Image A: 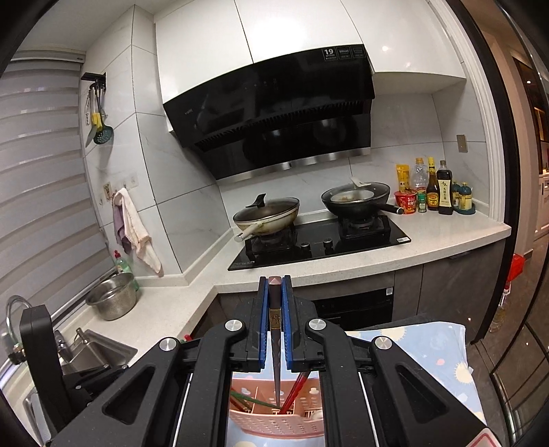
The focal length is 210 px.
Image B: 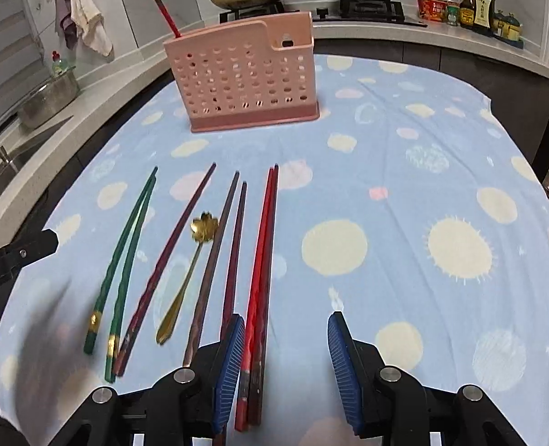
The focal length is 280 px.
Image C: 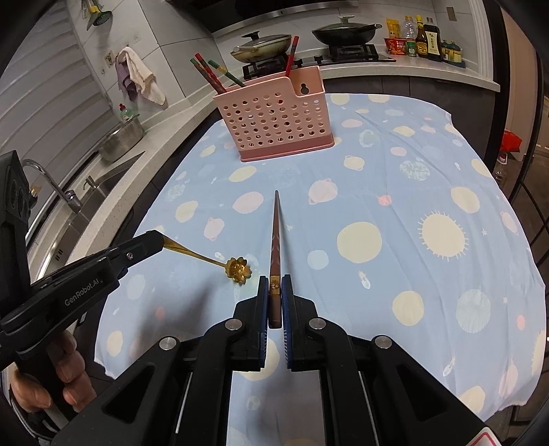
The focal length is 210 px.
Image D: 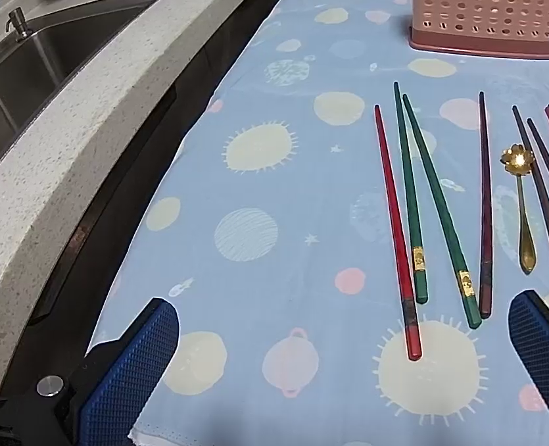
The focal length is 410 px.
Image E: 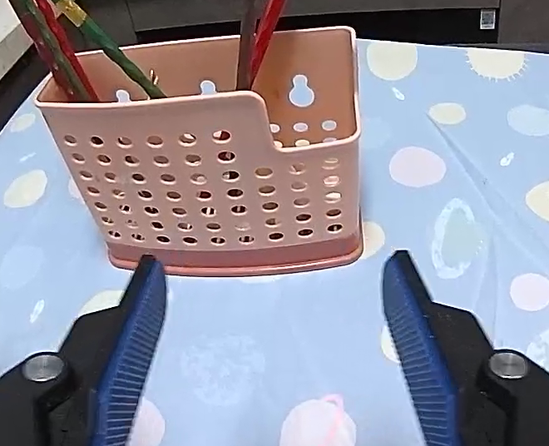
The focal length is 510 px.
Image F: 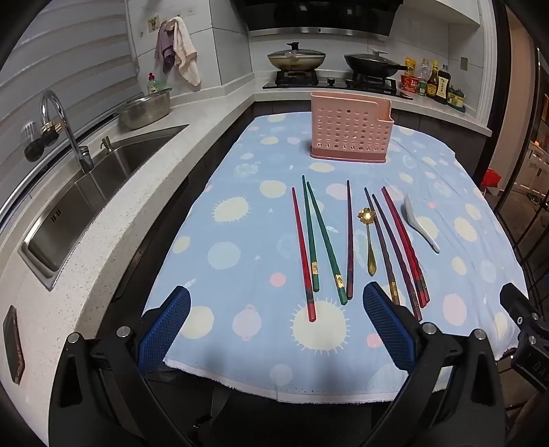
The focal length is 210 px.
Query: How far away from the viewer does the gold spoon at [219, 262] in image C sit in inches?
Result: 10.1 in
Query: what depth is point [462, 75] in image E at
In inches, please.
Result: 18.3 in
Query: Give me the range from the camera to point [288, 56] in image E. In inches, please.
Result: 11.7 in
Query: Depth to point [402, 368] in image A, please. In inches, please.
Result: 2.0 in
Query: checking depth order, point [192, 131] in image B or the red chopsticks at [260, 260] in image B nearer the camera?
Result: the red chopsticks at [260, 260] in image B
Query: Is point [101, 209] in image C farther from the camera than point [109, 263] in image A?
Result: no
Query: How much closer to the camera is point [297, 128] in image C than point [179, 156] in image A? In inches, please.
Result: 22.3 in
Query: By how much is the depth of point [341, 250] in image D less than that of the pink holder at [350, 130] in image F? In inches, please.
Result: 4.6 in
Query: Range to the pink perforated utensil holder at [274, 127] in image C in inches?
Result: 13.2 in
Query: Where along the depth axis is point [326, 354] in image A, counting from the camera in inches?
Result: 2.5 in
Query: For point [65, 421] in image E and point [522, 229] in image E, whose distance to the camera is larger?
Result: point [522, 229] in image E
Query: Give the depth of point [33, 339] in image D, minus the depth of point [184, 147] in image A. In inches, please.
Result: -26.5 in
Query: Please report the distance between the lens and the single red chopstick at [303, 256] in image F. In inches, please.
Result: 10.9 in
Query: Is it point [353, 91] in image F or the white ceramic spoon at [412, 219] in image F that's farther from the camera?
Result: point [353, 91] in image F
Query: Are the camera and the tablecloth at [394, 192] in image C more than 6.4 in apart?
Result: yes
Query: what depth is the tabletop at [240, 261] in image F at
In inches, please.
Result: 11.1 in
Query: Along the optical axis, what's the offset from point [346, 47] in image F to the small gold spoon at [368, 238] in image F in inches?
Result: -26.3 in
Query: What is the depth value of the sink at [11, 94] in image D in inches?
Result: 24.6 in
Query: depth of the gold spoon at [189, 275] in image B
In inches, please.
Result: 8.6 in
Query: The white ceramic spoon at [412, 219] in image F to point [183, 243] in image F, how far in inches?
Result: 14.7 in
